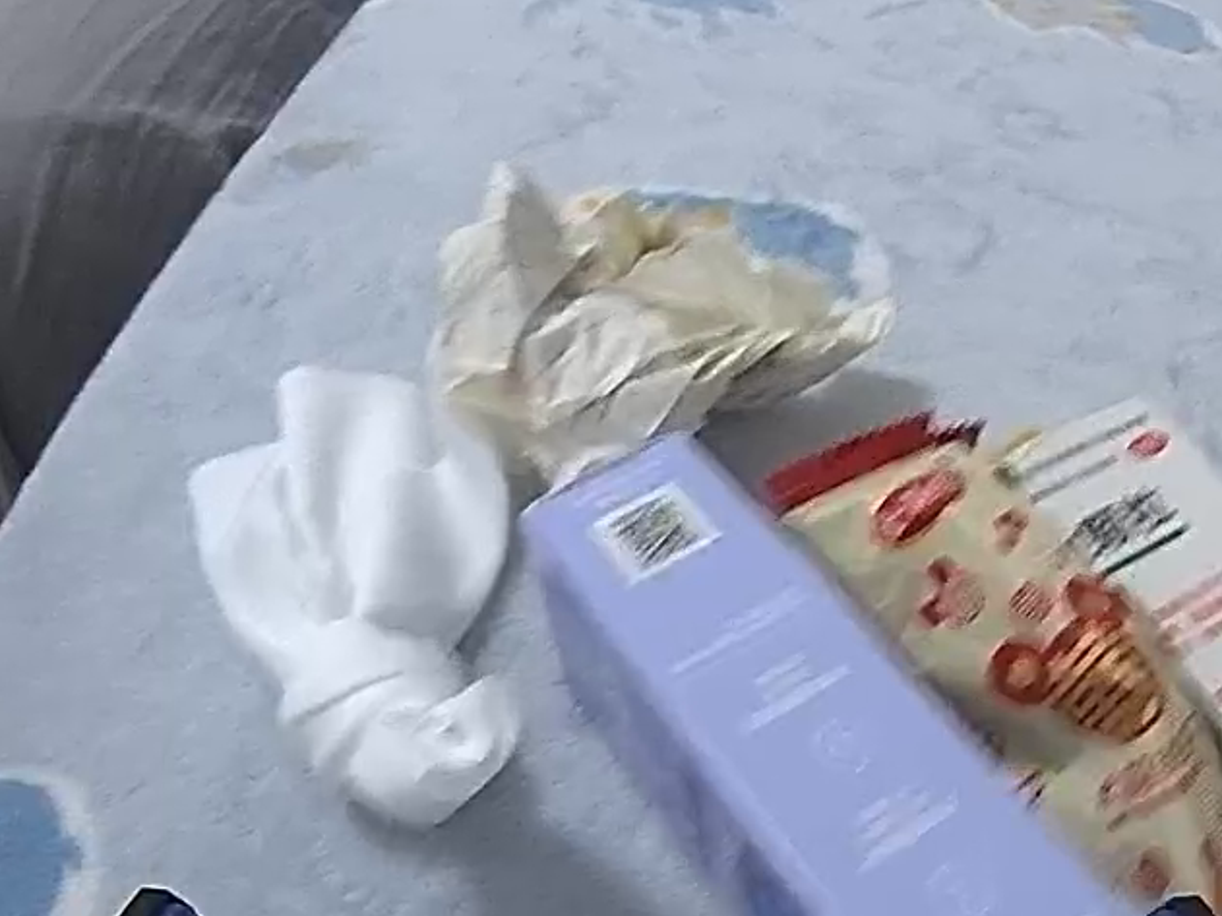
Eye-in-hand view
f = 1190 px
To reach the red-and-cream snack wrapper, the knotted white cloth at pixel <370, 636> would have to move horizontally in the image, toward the right.
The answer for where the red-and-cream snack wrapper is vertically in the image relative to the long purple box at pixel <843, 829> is up.
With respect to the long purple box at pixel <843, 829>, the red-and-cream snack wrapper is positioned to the right in the frame.
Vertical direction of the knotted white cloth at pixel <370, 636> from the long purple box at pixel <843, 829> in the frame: up
